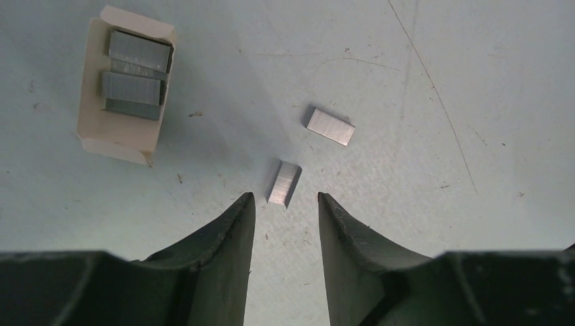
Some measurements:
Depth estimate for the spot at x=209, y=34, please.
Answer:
14.6 centimeters
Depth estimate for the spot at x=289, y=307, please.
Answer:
20.1 centimeters
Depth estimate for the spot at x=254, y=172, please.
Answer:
17.0 centimeters
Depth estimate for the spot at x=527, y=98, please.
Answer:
18.6 centimeters
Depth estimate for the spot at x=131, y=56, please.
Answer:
13.6 centimeters
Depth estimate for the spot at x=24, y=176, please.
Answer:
15.0 centimeters
